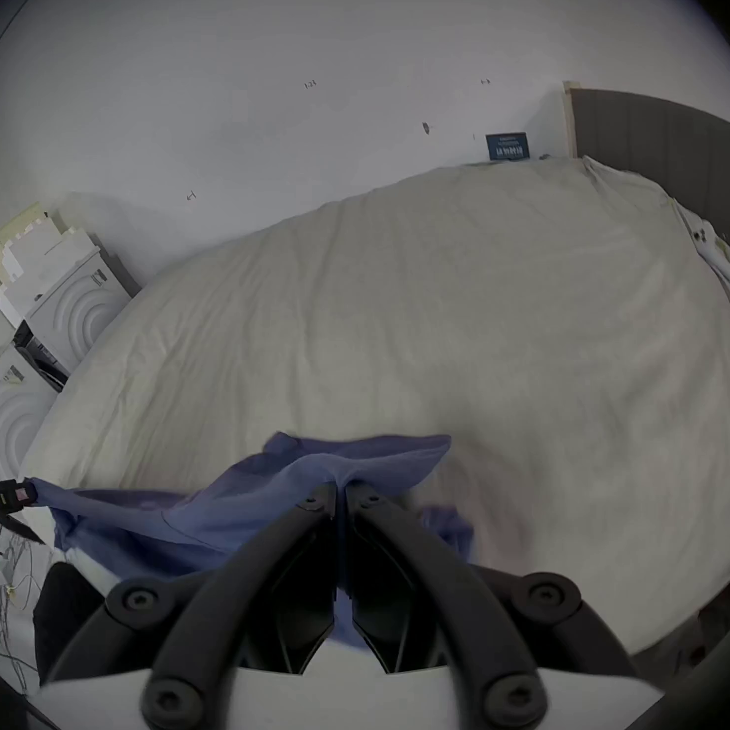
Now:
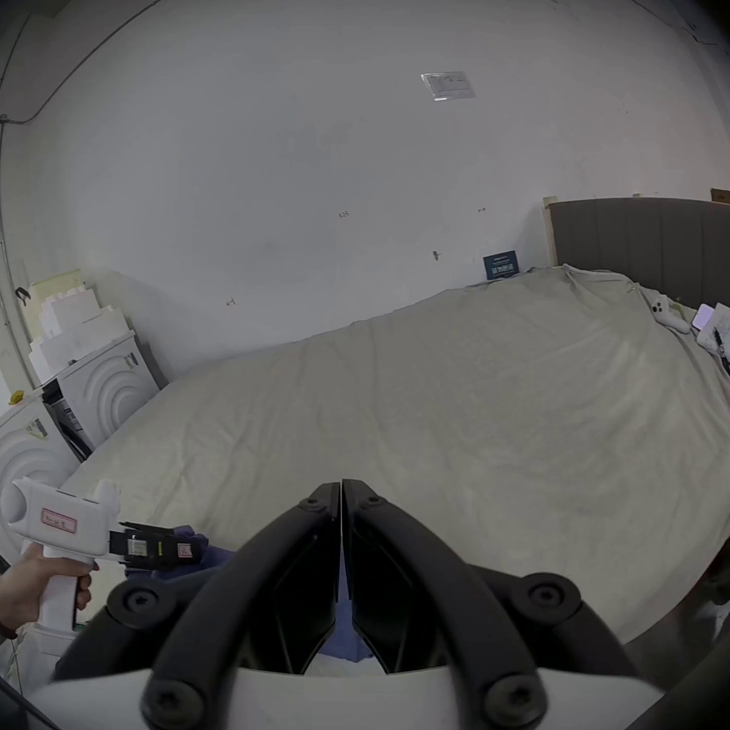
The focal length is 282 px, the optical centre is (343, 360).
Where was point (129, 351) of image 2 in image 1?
[95, 268]
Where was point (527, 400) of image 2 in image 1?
[517, 313]
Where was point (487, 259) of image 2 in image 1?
[490, 138]
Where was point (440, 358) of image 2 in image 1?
[410, 243]
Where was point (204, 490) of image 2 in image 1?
[133, 415]
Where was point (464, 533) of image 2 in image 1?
hidden
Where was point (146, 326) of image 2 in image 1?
[111, 238]
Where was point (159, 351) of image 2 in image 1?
[128, 261]
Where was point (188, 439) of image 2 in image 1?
[134, 355]
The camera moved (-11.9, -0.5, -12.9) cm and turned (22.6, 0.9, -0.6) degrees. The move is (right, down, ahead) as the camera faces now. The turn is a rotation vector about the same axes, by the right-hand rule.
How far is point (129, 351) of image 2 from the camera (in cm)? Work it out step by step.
Same point in image 1: (95, 268)
Lens distortion: too large to triangulate
Depth by eye: about 121.4 cm
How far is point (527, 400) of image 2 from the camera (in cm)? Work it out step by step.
Same point in image 1: (517, 313)
Lens distortion: too large to triangulate
Depth by eye: about 42.2 cm
